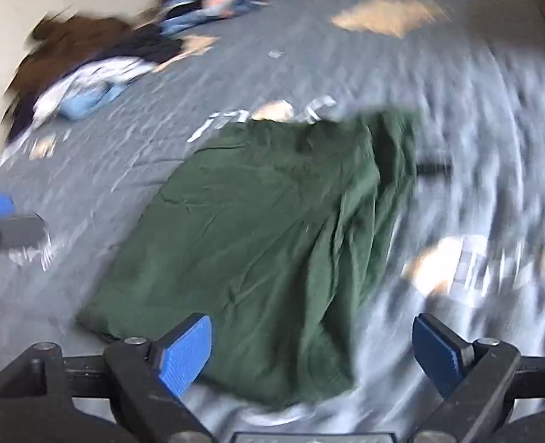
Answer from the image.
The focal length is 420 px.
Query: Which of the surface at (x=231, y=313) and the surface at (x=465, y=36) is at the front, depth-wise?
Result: surface at (x=231, y=313)
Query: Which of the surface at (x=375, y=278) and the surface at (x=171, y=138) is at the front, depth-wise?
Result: surface at (x=375, y=278)
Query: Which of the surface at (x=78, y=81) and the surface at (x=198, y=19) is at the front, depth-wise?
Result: surface at (x=78, y=81)
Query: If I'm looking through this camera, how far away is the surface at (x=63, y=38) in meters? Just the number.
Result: 1.301
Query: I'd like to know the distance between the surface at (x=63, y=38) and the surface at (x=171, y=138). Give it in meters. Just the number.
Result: 1.087
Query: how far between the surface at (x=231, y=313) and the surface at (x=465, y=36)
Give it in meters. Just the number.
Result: 0.569
